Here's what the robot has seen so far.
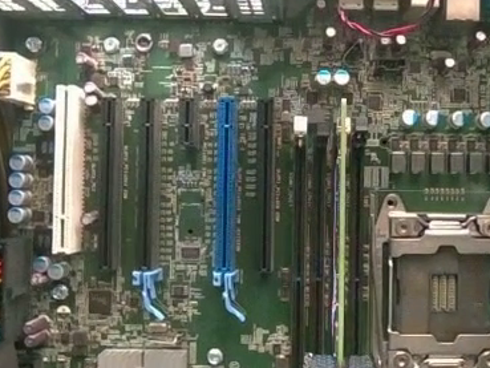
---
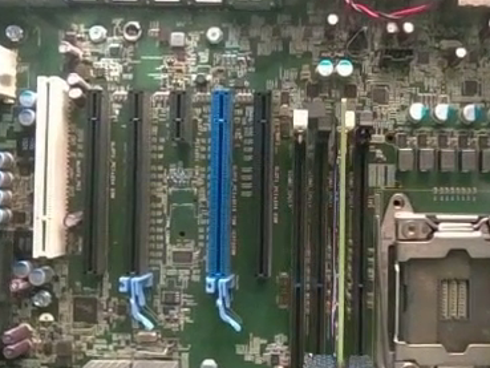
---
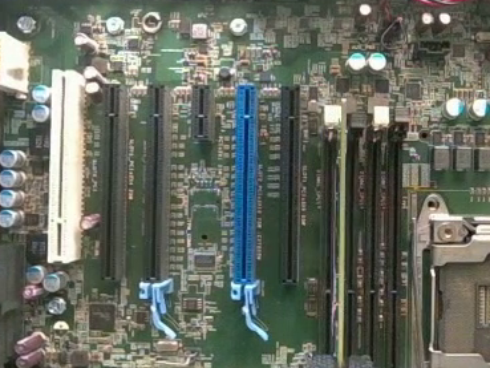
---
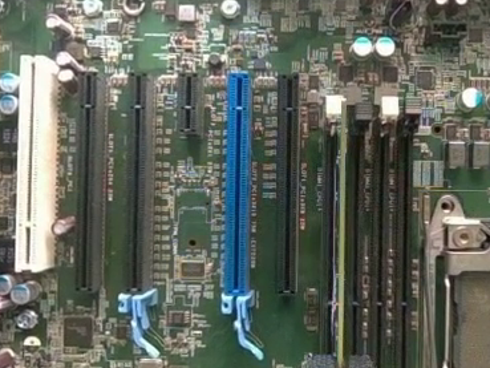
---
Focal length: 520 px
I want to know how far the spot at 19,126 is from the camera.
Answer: 0.219 metres.
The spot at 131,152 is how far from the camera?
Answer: 0.225 metres.
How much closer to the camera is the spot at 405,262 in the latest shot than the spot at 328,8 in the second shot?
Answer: 0.042 metres.
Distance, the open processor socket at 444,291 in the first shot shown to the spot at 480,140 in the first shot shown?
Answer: 0.083 metres.
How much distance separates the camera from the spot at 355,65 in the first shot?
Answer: 0.274 metres.
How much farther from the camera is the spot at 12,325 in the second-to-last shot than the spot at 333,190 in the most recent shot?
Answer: 0.035 metres.
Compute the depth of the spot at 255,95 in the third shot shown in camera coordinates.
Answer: 0.242 metres.
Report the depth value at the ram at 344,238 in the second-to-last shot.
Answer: 0.243 metres.
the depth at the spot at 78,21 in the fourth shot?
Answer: 0.233 metres.
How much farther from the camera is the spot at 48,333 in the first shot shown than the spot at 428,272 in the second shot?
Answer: 0.043 metres.
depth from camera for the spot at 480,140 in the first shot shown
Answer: 0.266 metres.
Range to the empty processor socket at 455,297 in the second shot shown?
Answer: 0.246 metres.
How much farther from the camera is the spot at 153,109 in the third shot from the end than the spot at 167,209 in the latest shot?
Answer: 0.039 metres.
